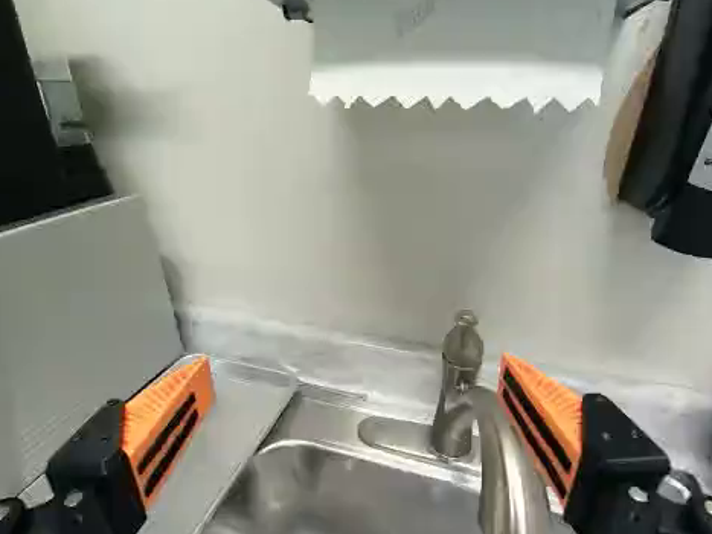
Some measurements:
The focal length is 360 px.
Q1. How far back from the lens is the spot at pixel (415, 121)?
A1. The z-distance from the camera to the spot at pixel (415, 121) is 459 mm.

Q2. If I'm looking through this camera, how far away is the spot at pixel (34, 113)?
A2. The spot at pixel (34, 113) has a depth from the camera of 425 mm.

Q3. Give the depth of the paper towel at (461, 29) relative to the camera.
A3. The paper towel at (461, 29) sits 251 mm from the camera.

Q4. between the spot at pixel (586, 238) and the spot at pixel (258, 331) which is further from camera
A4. Seen from the camera, of the spot at pixel (586, 238) and the spot at pixel (258, 331) the further one is the spot at pixel (258, 331).

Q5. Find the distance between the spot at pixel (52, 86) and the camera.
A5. The distance from the camera to the spot at pixel (52, 86) comes out to 453 mm.

